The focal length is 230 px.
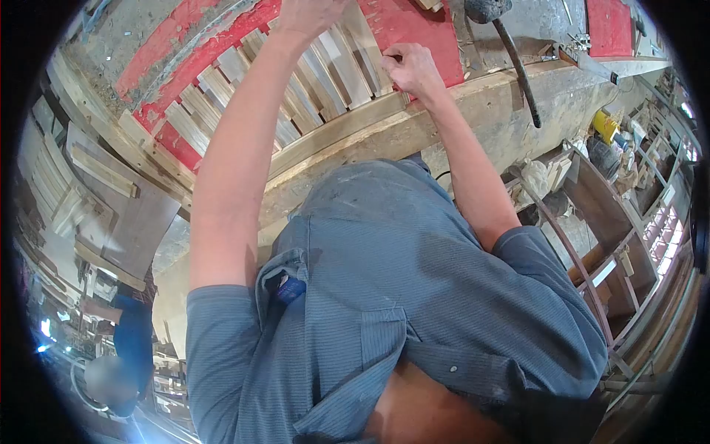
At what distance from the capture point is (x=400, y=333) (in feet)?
0.46

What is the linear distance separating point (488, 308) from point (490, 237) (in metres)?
0.18

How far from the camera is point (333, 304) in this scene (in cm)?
17.3

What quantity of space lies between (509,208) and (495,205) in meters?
0.03

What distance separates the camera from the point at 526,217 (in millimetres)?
2431

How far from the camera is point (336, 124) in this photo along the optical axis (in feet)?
1.35

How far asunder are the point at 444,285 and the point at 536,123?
539 millimetres

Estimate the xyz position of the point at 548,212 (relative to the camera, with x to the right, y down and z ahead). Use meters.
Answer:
(1.603, -0.034, 1.463)

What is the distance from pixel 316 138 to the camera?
423mm

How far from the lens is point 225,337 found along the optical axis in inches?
5.80

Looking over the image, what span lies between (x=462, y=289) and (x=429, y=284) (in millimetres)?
29

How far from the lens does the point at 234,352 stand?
0.14m

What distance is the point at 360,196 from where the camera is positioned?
0.27 meters

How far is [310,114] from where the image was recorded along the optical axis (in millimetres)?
389

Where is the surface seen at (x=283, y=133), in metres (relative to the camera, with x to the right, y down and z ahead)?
(-0.153, -0.161, 0.405)

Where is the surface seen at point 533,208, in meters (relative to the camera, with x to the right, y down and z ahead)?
(2.176, -0.095, 2.283)
